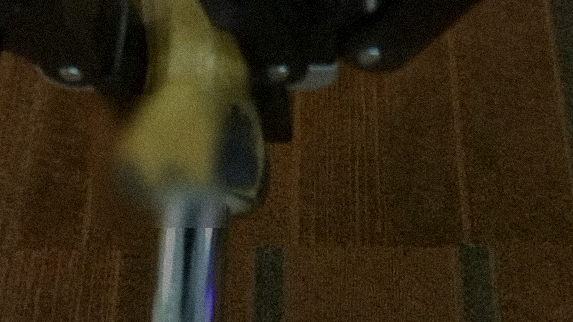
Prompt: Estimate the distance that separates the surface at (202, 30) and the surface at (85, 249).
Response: about 976 millimeters

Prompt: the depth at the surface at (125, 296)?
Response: about 1008 millimeters

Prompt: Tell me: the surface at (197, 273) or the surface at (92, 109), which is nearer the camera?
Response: the surface at (197, 273)

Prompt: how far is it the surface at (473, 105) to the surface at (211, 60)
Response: about 978 millimeters

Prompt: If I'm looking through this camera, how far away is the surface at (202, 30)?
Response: about 137 millimeters

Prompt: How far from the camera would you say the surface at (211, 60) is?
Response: about 135 millimeters

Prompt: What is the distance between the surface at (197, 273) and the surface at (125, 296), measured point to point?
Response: about 930 millimeters

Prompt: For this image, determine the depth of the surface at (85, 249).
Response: about 1046 millimeters

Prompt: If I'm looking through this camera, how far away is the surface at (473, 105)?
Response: about 1050 millimeters

